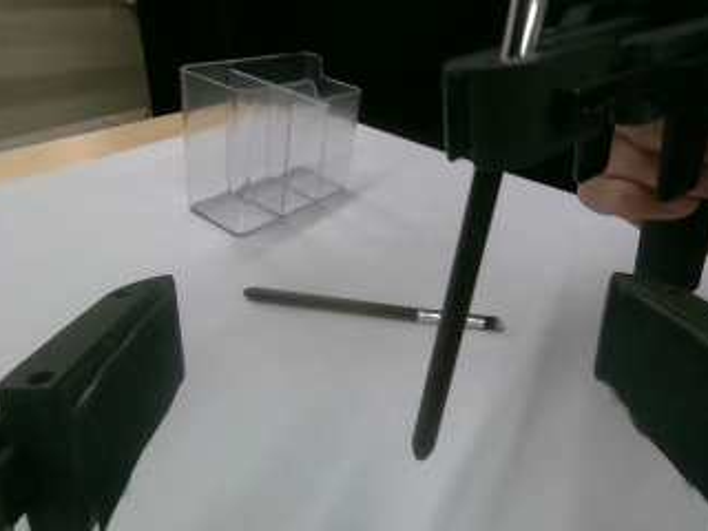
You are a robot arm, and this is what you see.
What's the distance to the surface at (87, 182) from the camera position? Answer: 0.360 m
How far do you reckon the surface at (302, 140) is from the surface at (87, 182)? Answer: 0.171 m
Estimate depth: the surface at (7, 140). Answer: 1.323 m
